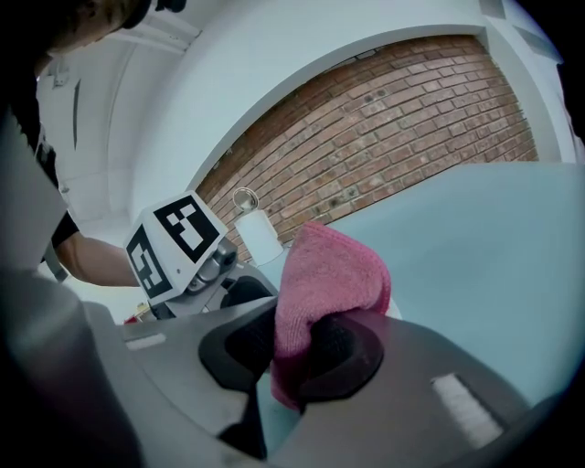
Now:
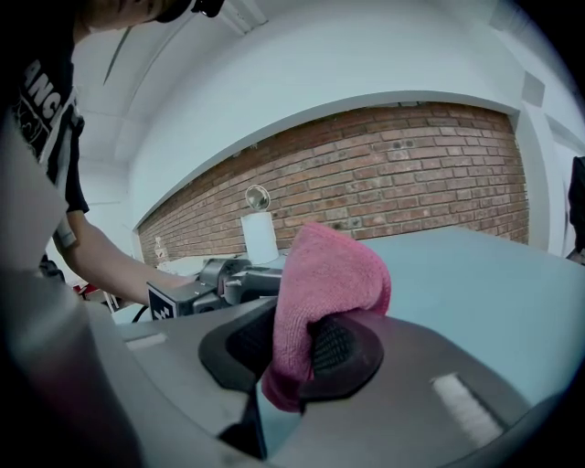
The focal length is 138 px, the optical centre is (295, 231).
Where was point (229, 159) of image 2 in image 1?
[211, 172]
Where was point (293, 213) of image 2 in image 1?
[287, 203]
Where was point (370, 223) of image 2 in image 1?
[367, 188]
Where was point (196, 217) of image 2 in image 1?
hidden
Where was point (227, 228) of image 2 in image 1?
[231, 238]
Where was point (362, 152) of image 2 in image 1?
[334, 118]
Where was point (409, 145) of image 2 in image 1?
[381, 95]
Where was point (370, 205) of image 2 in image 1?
[361, 169]
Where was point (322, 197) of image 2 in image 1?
[309, 178]
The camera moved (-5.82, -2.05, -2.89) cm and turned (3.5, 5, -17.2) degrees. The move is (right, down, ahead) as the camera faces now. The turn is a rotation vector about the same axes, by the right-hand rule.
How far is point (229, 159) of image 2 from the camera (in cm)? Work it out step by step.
Same point in image 1: (211, 172)
Lens distortion: too large to triangulate
Estimated depth ~ 85.4 cm
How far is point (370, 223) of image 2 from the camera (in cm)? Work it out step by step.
Same point in image 1: (367, 188)
Lens distortion: too large to triangulate
Estimated depth ~ 61.6 cm
